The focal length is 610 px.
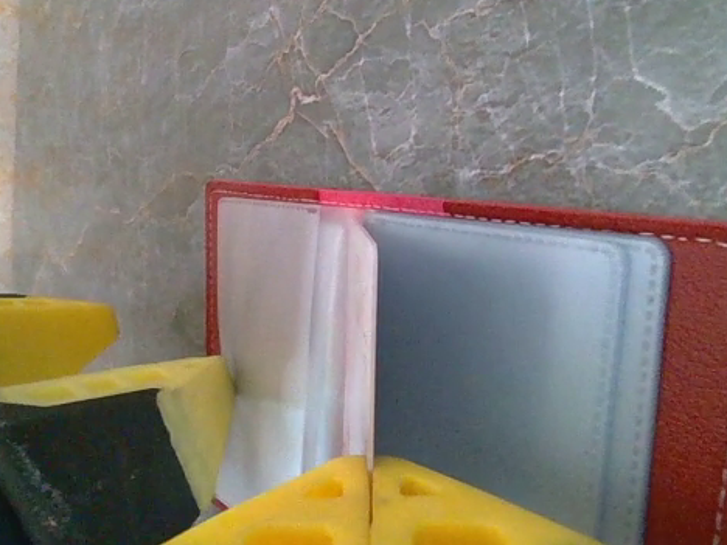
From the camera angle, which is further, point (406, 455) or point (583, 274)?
point (406, 455)

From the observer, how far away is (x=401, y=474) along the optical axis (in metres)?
0.084

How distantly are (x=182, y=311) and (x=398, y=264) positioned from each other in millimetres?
134

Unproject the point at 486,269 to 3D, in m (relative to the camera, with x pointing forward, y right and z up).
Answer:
(0.104, 0.021, 0.001)

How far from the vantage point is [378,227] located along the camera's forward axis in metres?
0.125

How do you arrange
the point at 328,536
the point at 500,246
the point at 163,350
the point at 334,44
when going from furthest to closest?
the point at 163,350
the point at 334,44
the point at 500,246
the point at 328,536

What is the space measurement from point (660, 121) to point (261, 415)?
5.07 inches

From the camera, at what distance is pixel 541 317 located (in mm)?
96

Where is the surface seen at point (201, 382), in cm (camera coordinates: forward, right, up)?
(16.3, -4.3, -2.9)

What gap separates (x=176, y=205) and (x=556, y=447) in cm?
17.8

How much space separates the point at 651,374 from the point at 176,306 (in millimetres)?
187

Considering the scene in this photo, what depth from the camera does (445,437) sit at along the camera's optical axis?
0.111 meters

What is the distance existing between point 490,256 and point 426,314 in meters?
0.018

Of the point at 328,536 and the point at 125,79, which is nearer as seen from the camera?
the point at 328,536

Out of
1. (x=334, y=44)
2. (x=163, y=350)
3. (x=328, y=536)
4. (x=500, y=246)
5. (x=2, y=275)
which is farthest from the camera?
(x=2, y=275)

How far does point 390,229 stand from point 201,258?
0.111m

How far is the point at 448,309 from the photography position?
0.110 metres

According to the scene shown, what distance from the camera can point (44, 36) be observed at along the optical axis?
409 millimetres

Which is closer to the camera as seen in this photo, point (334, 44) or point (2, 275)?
point (334, 44)

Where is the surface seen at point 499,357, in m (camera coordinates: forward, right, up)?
(0.102, 0.023, -0.014)

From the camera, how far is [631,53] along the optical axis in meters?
0.089

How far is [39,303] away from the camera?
237 mm

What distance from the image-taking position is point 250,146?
0.183 meters
